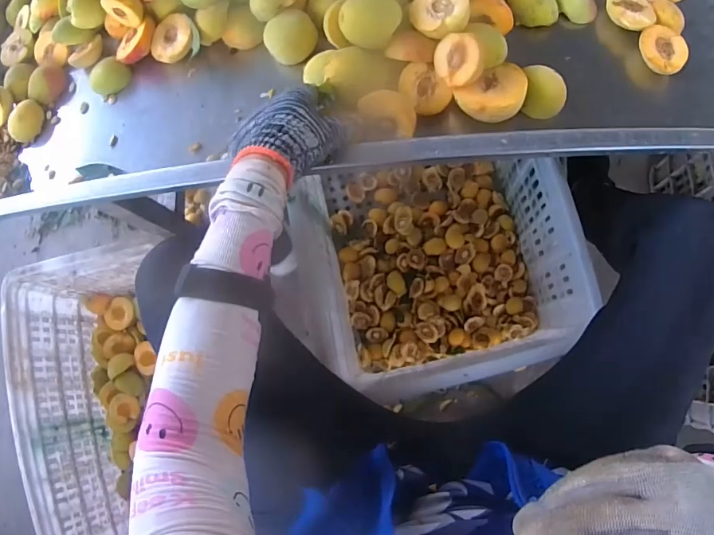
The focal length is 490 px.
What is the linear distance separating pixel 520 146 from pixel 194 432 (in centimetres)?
35.0

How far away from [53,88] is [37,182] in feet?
0.45

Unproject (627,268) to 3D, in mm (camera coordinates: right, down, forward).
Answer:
(289, 3, 466)

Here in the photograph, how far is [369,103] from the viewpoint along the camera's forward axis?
0.42m

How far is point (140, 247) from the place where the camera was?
0.64 m

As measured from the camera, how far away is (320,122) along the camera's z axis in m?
0.38

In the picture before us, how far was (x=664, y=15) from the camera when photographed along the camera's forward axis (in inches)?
17.38

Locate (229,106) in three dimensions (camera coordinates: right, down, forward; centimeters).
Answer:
(-14.2, -17.7, 50.9)

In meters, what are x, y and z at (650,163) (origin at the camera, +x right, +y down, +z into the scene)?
(0.594, -0.207, 0.843)

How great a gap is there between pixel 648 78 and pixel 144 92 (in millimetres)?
610

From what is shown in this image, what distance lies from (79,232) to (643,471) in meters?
1.10

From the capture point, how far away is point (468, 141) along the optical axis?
0.41 meters

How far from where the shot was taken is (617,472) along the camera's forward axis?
0.12 metres

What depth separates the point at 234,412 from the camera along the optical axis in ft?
0.98

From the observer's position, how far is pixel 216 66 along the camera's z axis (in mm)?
530

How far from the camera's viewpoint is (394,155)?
0.42 metres
